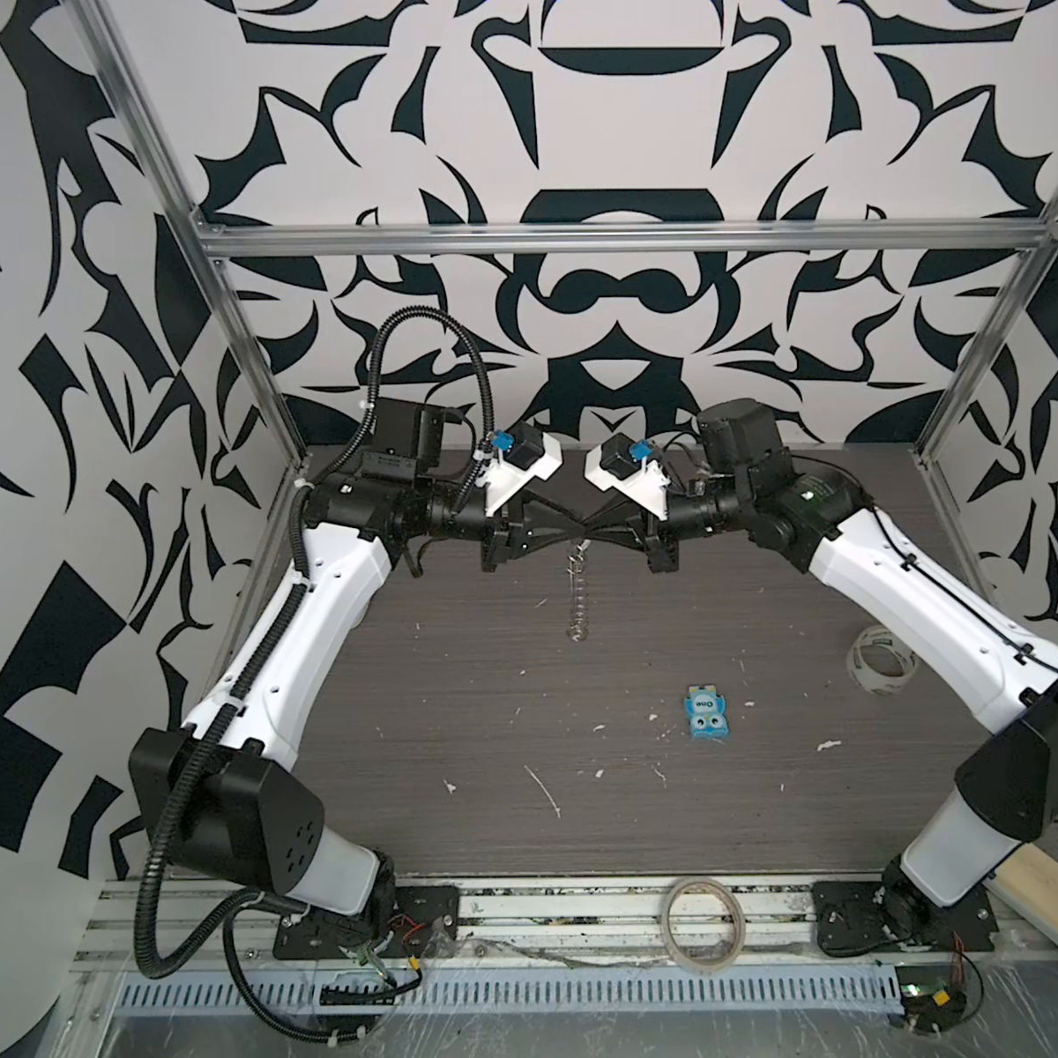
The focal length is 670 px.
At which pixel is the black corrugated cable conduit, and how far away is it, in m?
(151, 960), 0.361 m
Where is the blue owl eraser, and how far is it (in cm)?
(708, 711), 89.9 cm
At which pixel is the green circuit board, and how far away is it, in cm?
(933, 1000), 71.6 cm
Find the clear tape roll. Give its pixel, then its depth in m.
(738, 904), 0.758 m
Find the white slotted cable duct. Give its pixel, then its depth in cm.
(449, 989), 71.6 cm
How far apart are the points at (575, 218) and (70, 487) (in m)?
0.701
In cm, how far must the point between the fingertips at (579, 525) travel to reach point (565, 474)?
9.8
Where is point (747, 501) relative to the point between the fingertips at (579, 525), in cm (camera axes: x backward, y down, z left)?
10.2, -2.2, -15.0
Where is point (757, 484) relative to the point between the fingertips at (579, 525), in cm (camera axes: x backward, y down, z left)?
10.5, -3.7, -15.8
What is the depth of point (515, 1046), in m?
0.687
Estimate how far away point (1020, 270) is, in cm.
98.5
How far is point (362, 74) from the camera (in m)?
0.799
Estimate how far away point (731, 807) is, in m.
0.839
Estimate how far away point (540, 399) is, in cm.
118.5
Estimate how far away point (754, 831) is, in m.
0.819
